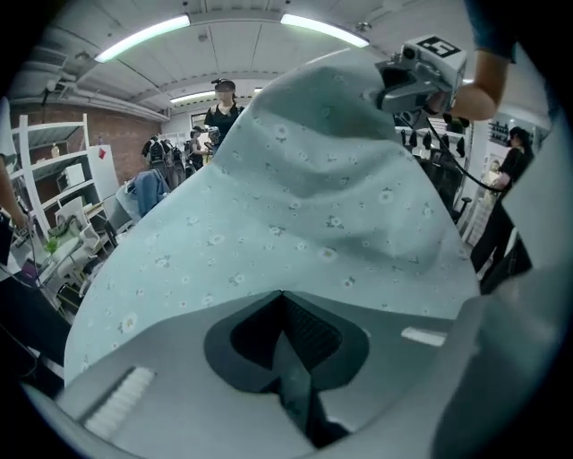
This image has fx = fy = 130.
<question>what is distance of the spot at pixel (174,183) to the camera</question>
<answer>333.8 cm</answer>
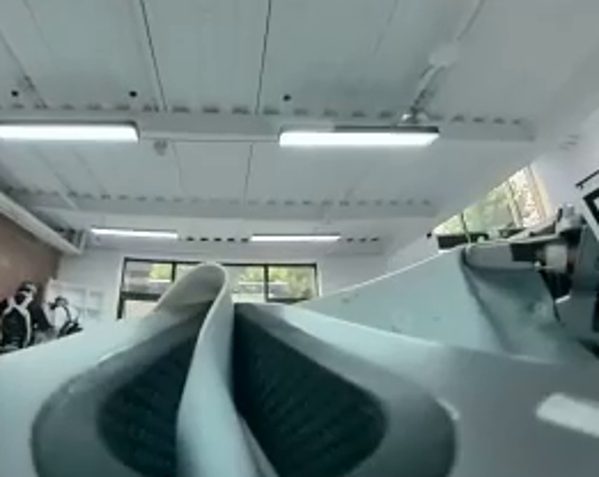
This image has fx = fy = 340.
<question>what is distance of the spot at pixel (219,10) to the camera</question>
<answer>155.7 cm</answer>
